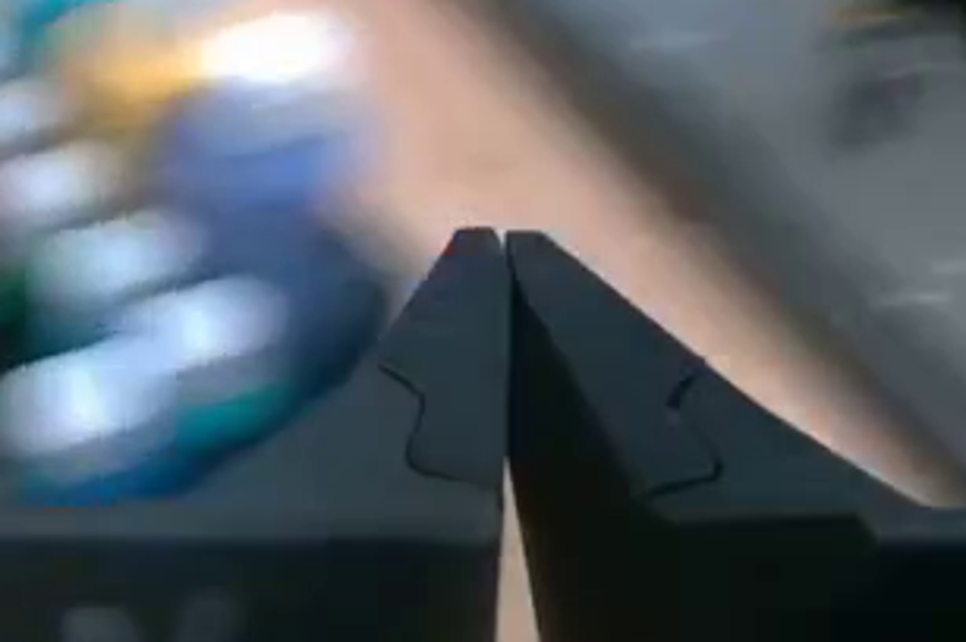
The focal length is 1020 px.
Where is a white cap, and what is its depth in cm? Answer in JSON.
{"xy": [83, 407], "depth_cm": 24.6}
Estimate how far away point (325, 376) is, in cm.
29.2
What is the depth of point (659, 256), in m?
0.462
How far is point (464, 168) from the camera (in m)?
0.481
